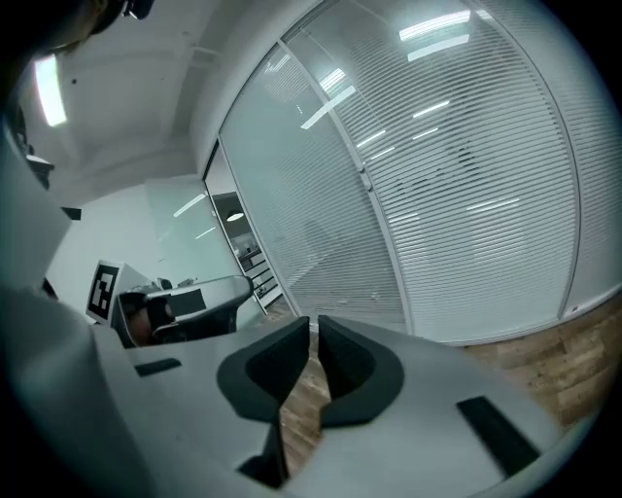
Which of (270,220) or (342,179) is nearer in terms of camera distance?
(342,179)

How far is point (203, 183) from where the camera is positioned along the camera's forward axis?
2.099 metres

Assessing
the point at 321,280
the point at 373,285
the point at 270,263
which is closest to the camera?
the point at 373,285

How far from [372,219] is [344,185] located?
263 millimetres

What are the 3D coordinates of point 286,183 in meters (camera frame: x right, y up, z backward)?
(-0.198, 0.495, -1.074)

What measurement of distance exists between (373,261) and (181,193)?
9.350ft

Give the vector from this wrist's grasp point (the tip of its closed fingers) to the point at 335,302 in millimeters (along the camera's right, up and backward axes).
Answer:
(215, -425, -1120)

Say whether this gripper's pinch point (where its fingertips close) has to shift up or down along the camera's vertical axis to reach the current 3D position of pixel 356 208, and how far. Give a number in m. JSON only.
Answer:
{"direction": "up", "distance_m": 0.285}

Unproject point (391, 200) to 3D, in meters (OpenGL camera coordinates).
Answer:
(0.422, 0.247, -0.708)

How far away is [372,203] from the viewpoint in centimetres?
76.8

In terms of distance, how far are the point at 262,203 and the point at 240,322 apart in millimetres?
2052

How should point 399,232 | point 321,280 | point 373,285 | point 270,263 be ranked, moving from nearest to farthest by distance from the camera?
point 399,232, point 373,285, point 321,280, point 270,263

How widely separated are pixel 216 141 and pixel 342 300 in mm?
2388

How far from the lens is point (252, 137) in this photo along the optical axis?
109.5 centimetres

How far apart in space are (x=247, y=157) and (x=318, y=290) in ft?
4.698

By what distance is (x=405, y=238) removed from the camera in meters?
0.727

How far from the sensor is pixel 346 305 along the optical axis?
3.835ft

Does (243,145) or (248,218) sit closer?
(243,145)

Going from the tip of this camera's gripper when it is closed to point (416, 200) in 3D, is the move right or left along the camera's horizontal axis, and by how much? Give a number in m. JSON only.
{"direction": "right", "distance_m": 0.534}

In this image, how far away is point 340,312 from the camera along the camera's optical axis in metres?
1.239

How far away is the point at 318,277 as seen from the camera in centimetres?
124.0

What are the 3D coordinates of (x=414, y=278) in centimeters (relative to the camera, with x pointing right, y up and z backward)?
(60.7, -18.6, -75.6)

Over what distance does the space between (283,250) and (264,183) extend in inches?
25.15

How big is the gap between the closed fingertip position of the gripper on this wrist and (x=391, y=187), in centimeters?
80.5

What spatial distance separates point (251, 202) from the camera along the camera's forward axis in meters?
1.413

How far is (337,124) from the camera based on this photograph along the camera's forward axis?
69.7 centimetres
